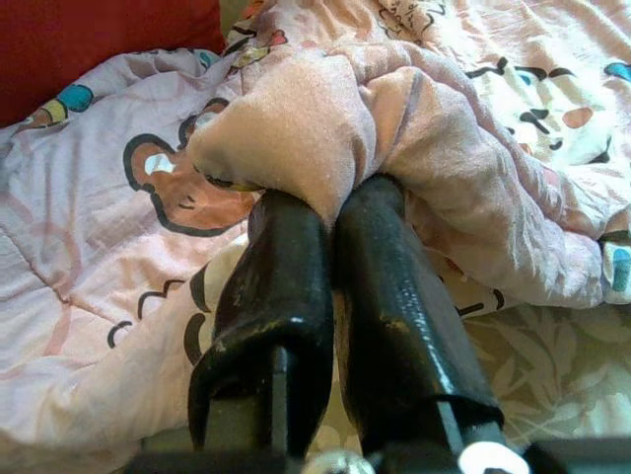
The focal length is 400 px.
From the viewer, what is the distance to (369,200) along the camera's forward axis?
0.074 metres

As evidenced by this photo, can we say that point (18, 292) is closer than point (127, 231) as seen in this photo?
Yes

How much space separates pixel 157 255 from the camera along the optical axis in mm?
378

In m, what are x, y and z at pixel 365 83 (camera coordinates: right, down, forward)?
(0.012, -0.033, 0.088)

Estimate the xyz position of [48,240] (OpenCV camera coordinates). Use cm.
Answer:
(-22.9, 0.7, 34.9)

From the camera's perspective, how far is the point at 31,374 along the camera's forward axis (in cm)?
26.9

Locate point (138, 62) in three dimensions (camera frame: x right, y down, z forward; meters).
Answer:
(-0.232, -0.229, 0.537)

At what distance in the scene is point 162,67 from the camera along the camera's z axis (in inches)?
22.36

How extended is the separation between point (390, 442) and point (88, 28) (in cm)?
54.0

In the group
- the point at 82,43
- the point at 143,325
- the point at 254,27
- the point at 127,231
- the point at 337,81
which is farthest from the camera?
the point at 254,27

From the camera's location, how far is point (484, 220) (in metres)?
0.107

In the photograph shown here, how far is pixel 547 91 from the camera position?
45.9 cm

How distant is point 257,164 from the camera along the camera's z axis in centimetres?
7.6

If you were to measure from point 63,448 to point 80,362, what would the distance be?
0.066 meters

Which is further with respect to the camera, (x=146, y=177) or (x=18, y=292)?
(x=146, y=177)

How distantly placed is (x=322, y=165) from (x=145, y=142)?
1.389ft

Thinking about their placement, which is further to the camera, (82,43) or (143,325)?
(82,43)

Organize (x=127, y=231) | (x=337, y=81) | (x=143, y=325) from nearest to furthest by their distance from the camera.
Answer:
1. (x=337, y=81)
2. (x=143, y=325)
3. (x=127, y=231)

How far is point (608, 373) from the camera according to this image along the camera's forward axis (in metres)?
0.310

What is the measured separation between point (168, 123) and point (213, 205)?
13.8 cm

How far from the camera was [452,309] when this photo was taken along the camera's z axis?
0.064 meters

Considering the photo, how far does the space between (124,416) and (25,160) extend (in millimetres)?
265

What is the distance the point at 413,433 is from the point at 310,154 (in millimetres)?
50
